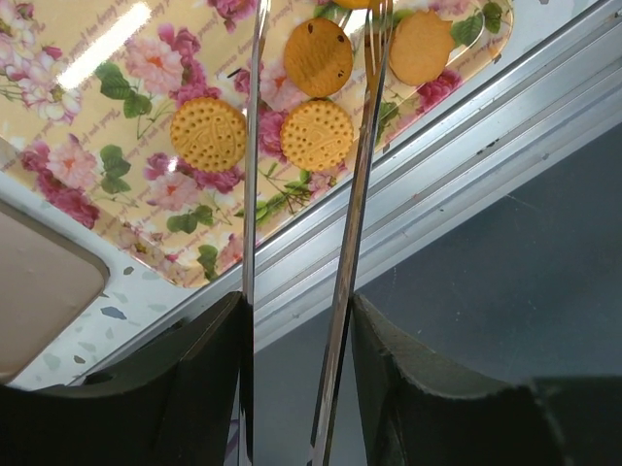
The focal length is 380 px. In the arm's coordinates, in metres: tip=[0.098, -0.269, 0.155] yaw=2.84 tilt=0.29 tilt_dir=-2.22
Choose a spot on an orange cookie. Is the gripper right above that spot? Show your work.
Orange cookie: at (318, 48)
Spot straight below the gripper: (282, 163)
Gap right in the picture ≈ 0.023 m
Gap up in the picture ≈ 0.075 m
Picture right, in the arm's axes = (cos(yaw), sin(yaw)) = (cos(2.84), sin(2.84)) = (-0.955, 0.297)
Picture up, in the arm's axes = (-sin(yaw), cos(yaw)) = (-0.297, -0.955)
Move = gap right * picture right + gap up * picture up = 0.023 * (-0.955, 0.297) + 0.075 * (-0.297, -0.955) = (-0.044, -0.065) m
Target = tip + move = (0.098, -0.269) + (-0.044, -0.065) = (0.054, -0.334) m
Distance to move = sqrt((-0.044)^2 + (-0.065)^2) = 0.078 m
Lined up (within 0.02 m)? 0.078 >= 0.02, so no
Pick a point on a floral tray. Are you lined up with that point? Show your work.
Floral tray: at (98, 73)
Spot straight below the gripper: (282, 163)
Gap right in the picture ≈ -0.106 m
Gap up in the picture ≈ 0.061 m
Picture right, in the arm's axes = (cos(yaw), sin(yaw)) = (cos(2.84), sin(2.84)) = (-0.955, 0.297)
Picture up, in the arm's axes = (-sin(yaw), cos(yaw)) = (-0.297, -0.955)
Move = gap right * picture right + gap up * picture up = -0.106 * (-0.955, 0.297) + 0.061 * (-0.297, -0.955) = (0.083, -0.090) m
Target = tip + move = (0.098, -0.269) + (0.083, -0.090) = (0.181, -0.359) m
Distance to move = sqrt(0.083^2 + (-0.090)^2) = 0.122 m
Lined up (within 0.02 m)? 0.122 >= 0.02, so no
